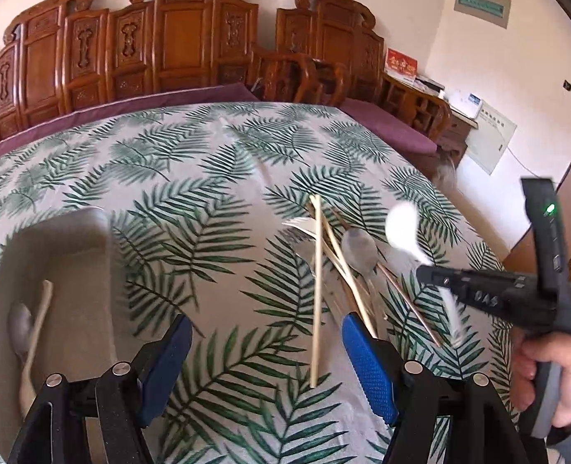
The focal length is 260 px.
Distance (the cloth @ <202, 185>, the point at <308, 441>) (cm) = 29
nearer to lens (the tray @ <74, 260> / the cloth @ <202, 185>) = tray
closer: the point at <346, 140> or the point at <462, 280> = point at <462, 280>
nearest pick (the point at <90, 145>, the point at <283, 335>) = point at <283, 335>
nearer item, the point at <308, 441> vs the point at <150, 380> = point at <150, 380>
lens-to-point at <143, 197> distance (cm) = 27
